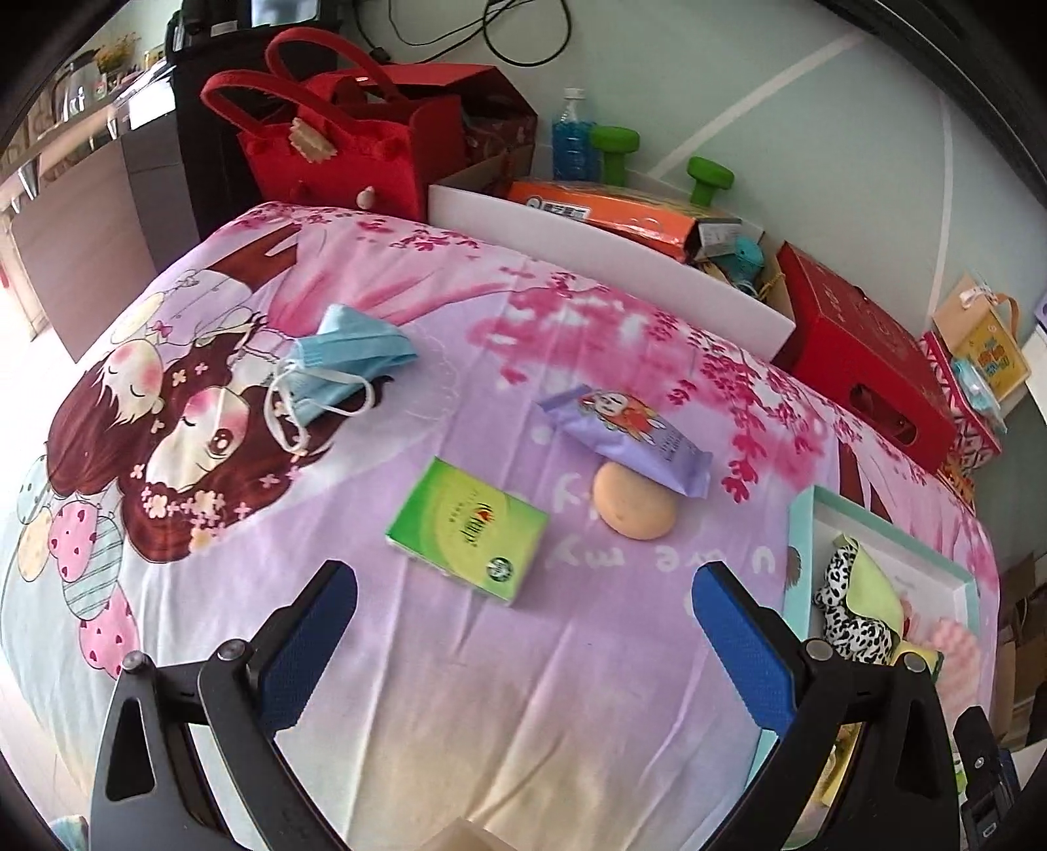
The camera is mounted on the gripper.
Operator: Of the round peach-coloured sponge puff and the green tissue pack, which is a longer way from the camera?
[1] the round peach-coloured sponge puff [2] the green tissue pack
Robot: 1
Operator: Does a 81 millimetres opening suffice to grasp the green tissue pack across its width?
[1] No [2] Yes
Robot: 2
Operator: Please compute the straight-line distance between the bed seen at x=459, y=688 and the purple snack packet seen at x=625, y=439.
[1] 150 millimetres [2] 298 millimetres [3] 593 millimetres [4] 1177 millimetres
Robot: 1
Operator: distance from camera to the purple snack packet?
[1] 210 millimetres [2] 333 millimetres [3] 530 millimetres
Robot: 1
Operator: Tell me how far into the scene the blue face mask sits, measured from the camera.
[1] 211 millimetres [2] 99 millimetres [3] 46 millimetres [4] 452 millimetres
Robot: 1
